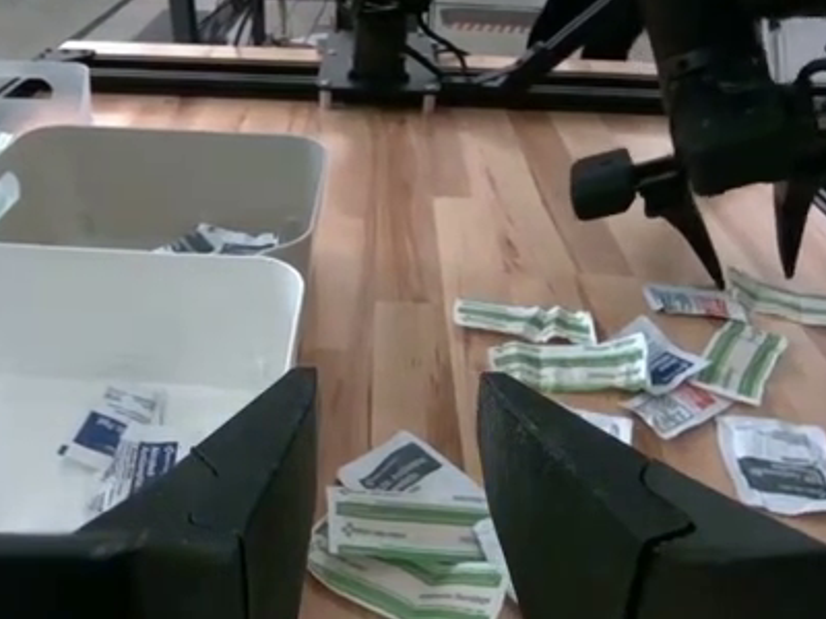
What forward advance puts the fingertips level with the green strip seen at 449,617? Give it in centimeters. 9.5 centimeters
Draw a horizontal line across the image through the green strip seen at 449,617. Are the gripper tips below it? no
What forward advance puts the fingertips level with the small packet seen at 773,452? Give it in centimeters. 18.0 centimeters
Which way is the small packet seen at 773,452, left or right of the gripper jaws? right
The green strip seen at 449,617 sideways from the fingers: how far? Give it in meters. right 0.027 meters
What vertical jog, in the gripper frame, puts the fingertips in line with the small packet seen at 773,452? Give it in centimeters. down 12.6 centimeters
